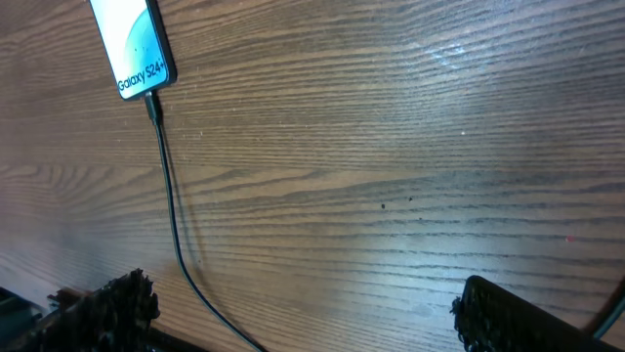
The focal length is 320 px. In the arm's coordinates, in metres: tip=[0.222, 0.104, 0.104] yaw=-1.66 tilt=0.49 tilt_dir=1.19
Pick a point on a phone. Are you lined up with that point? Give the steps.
Phone: at (129, 21)
Going straight down, the gripper lands at: (398, 183)
Offset right in the picture ≈ -0.225 m
Offset up in the picture ≈ 0.106 m
Picture right, in the arm's axes = (cos(yaw), sin(yaw)) = (cos(-1.66), sin(-1.66)) = (-0.089, -0.996)
Picture up, in the arm's axes = (-sin(yaw), cos(yaw)) = (0.996, -0.089)
Move = offset right × picture right + offset up × picture up = -0.225 × (-0.089, -0.996) + 0.106 × (0.996, -0.089) = (0.126, 0.215) m
New position = tip + move = (0.222, 0.104) + (0.126, 0.215) = (0.348, 0.319) m
Length of the move = √(0.126² + 0.215²) = 0.249 m
Lined up (within 0.02 m)? 0.249 ≥ 0.02, so no
